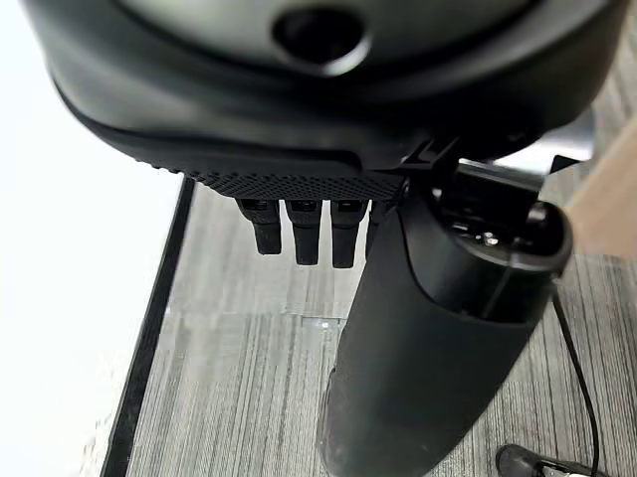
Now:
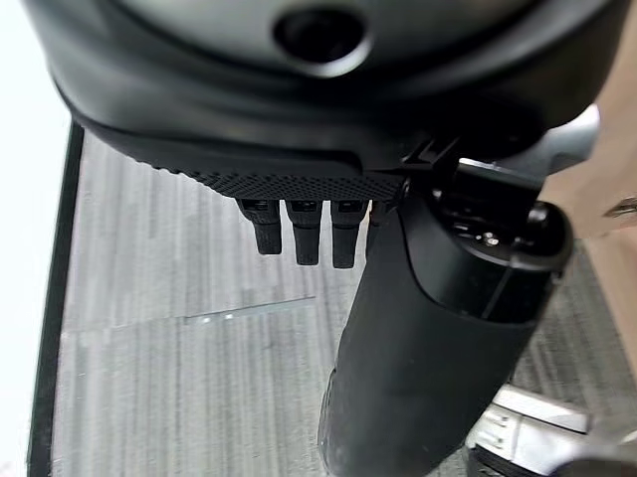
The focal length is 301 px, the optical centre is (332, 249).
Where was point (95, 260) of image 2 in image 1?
[209, 236]
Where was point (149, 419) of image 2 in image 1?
[247, 424]
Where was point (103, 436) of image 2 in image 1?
[192, 431]
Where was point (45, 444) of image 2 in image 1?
[127, 426]
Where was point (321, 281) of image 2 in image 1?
hidden
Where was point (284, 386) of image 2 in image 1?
hidden
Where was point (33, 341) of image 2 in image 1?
[134, 309]
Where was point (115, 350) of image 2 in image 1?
[220, 337]
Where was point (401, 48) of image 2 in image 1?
on the gripper
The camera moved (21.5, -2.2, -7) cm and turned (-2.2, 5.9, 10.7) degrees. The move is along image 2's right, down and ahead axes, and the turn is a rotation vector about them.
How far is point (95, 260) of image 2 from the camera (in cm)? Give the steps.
In image 1: (209, 236)
Lens distortion: small
Corrected for the turn = (209, 236) rotated by (2.2, -5.9, -10.7) degrees = (170, 251)
Parallax in x = 170 - 95 = 75 px
Pixels from centre = 170 - 332 = -162 px
Depth = (focal length · move right - pixels from centre · move ahead) / parallax = (301 · 21.5 - (-162) · (-7)) / 75 = (6471.5 - 1134) / 75 = 5337.5 / 75 = 71.2 cm
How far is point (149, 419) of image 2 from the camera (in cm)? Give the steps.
In image 1: (247, 424)
Lens distortion: small
Corrected for the turn = (247, 424) rotated by (2.2, -5.9, -10.7) degrees = (249, 429)
Parallax in x = 249 - 149 = 100 px
Pixels from centre = 249 - 332 = -83 px
Depth = (focal length · move right - pixels from centre · move ahead) / parallax = (301 · 21.5 - (-83) · (-7)) / 100 = (6471.5 - 581) / 100 = 5890.5 / 100 = 58.9 cm
